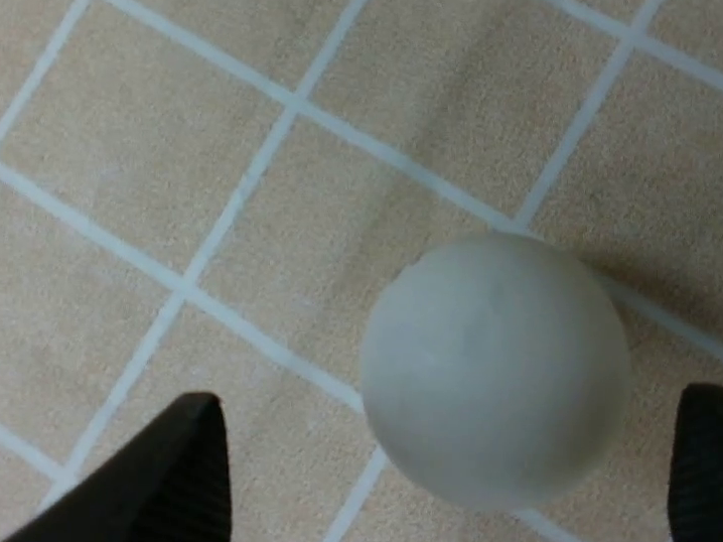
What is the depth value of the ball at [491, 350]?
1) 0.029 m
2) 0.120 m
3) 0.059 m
2
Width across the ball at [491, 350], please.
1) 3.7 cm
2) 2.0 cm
1
